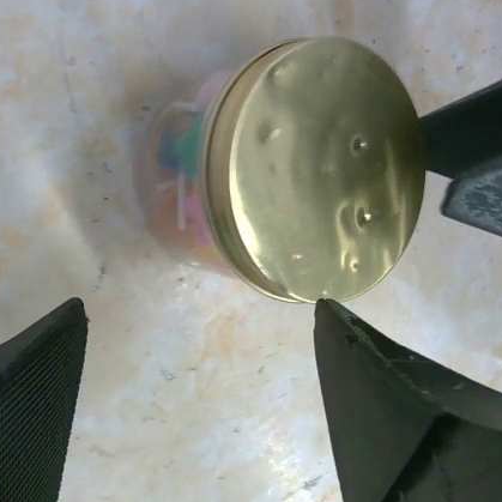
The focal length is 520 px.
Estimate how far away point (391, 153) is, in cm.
16.7
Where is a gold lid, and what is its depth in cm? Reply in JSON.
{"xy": [313, 149], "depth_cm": 15.2}
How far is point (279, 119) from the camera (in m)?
0.146
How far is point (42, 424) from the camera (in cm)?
10.6
